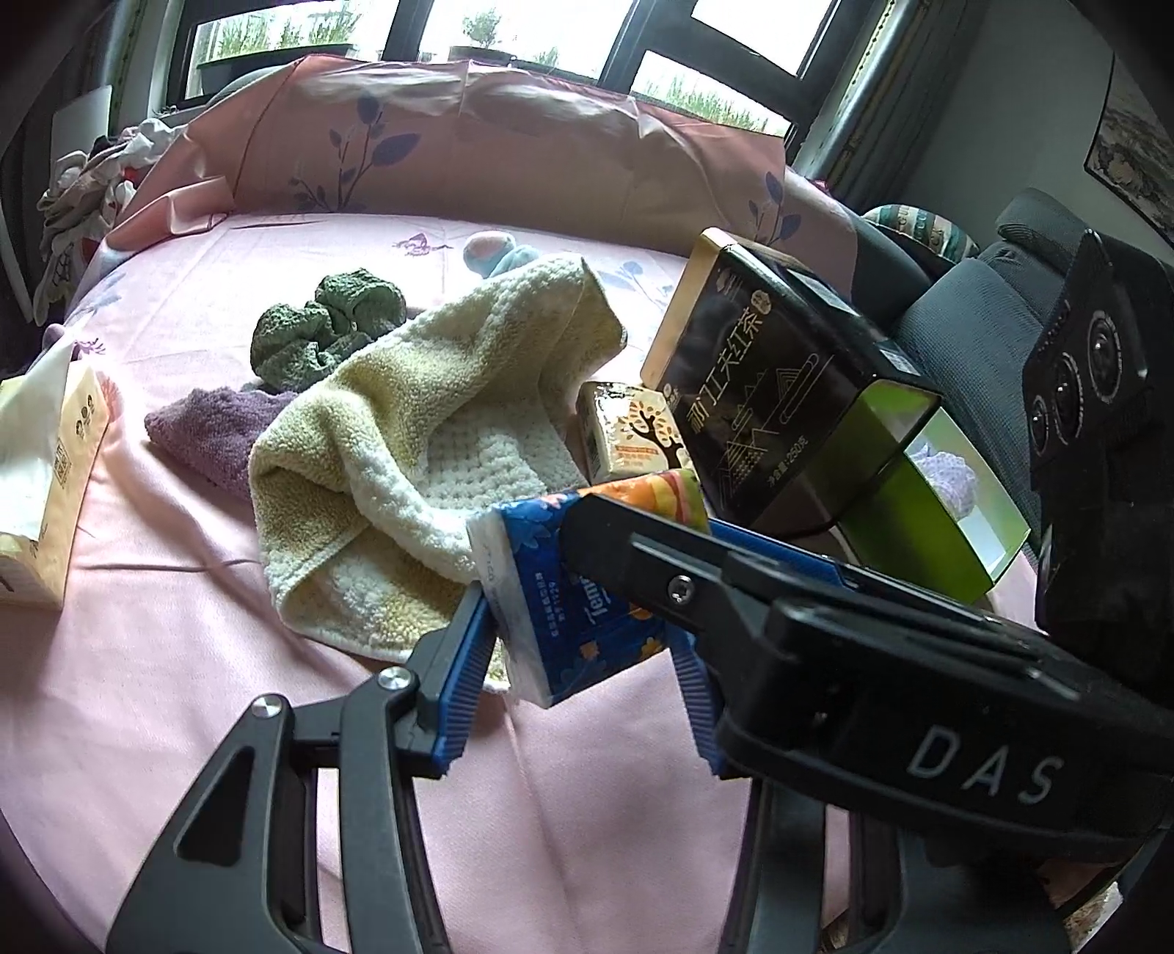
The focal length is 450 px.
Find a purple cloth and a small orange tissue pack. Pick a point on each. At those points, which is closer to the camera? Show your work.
Purple cloth: at (206, 434), depth ≈ 15.1 cm
Small orange tissue pack: at (632, 434), depth ≈ 23.3 cm
Depths: 15.1 < 23.3
Answer: purple cloth
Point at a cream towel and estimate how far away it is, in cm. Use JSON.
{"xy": [441, 448], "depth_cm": 18.2}
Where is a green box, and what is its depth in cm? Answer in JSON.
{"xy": [932, 507], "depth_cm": 20.6}
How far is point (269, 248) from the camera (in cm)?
29.8
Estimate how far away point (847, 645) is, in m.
0.037
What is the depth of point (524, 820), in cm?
11.8
